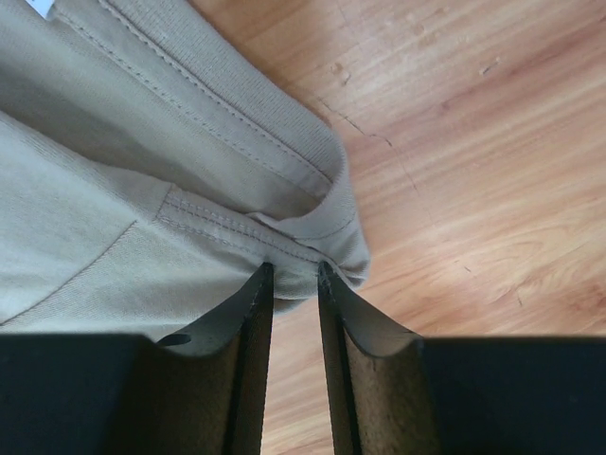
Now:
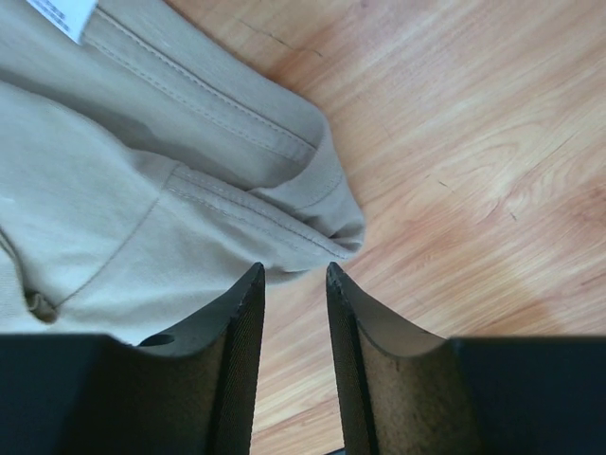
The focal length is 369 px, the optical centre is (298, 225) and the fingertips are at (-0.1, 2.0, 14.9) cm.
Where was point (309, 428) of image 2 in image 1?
out of view
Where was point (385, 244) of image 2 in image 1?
[400, 314]
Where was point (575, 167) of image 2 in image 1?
[583, 266]
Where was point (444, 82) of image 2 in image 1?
[496, 184]
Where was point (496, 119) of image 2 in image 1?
[531, 221]
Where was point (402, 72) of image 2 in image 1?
[462, 170]
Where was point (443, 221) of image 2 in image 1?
[458, 300]
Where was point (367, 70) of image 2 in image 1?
[430, 164]
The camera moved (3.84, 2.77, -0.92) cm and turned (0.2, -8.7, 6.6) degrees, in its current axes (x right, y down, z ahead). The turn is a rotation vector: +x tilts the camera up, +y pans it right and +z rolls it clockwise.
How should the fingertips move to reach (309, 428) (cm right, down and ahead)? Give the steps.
Match in image 1: out of view, so can't triangulate
Depth by eye ≈ 28.5 cm
Right of the camera ≈ 0.8 cm
Down from the camera ≈ 15.9 cm
From the fingertips = (right, down, depth) - fingertips = (0.8, 15.9, 28.5) - (-0.1, 2.0, 14.9) = (0.9, 13.9, 13.6) cm
Between the fingers? no
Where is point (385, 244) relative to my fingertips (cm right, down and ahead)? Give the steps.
Match in image 1: (400, 314)
Lens distortion: small
Without the rotation = (400, 314) rotated by (-0.2, 8.7, -6.6) degrees = (474, 304)
Parallax in x = 474 - 385 = 89 px
Pixels from centre = 474 - 298 = 176 px
Depth = (focal length · move right - pixels from centre · move ahead) / parallax = (369 · 3.84 - 176 · (-0.92)) / 89 = (1416.96 - (-161.92)) / 89 = 1578.88 / 89 = 17.7 cm
Right of the camera = (x - centre x) · depth / focal length = (385 - 298) · 17.7 / 369 = 4.2 cm
Down from the camera = (y - centre y) · depth / focal length = (244 - 225) · 17.7 / 369 = 0.9 cm
From the fingertips = (right, down, depth) - fingertips = (4.2, 0.9, 17.7) - (-0.1, 2.0, 14.9) = (4.3, -1.1, 2.8) cm
Between the fingers? no
